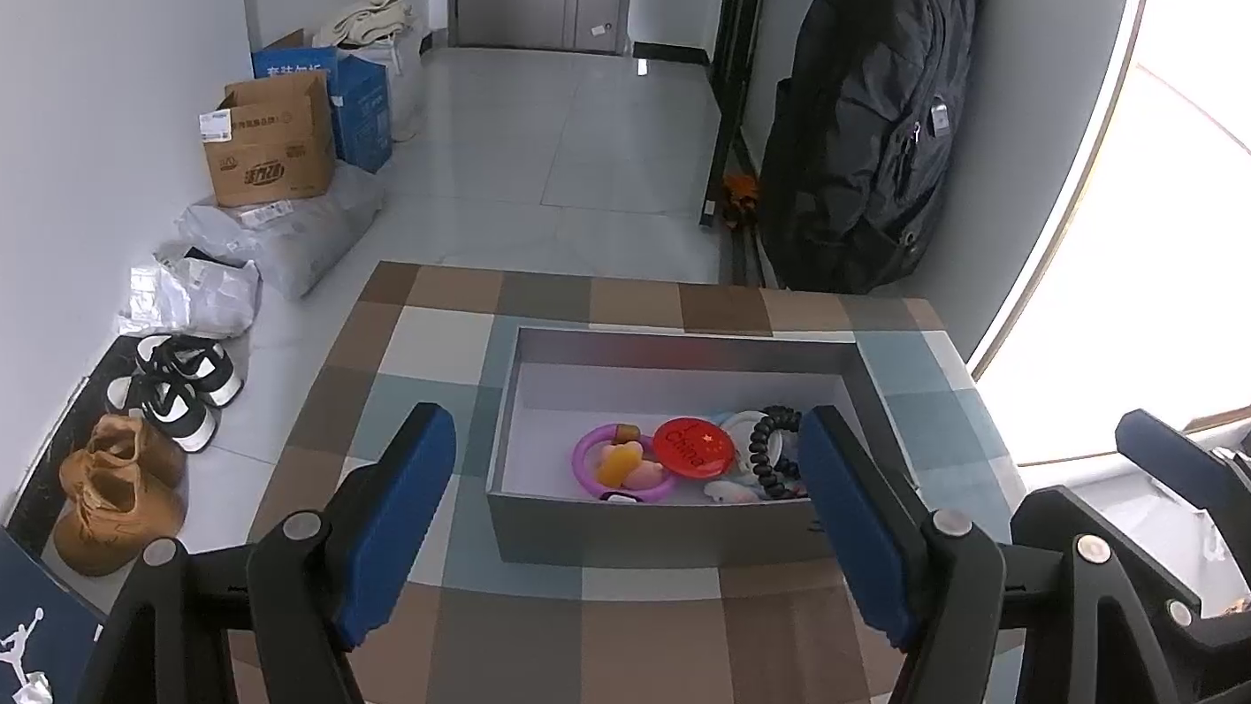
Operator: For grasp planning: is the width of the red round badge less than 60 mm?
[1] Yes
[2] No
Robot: 1
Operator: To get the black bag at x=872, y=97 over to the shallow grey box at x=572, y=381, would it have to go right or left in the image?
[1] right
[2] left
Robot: 2
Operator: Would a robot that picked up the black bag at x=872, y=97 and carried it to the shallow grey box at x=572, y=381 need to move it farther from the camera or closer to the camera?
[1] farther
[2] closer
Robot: 2
